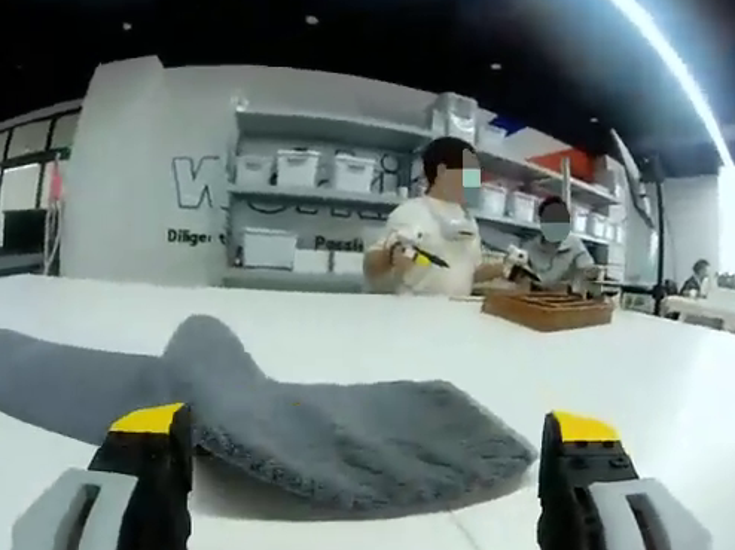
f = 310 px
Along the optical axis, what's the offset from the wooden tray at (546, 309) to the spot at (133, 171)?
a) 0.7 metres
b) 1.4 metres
b

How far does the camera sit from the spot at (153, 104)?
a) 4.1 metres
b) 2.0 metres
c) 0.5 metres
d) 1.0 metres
b

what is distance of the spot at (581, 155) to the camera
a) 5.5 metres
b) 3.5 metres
b

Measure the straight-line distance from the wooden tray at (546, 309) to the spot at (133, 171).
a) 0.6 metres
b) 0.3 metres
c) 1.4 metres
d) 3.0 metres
d

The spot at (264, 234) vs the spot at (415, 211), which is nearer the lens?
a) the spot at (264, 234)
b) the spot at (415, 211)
b

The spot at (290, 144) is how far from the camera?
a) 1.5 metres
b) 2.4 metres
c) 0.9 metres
b

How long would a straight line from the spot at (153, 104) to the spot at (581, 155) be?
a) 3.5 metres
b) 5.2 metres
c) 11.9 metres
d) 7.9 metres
b

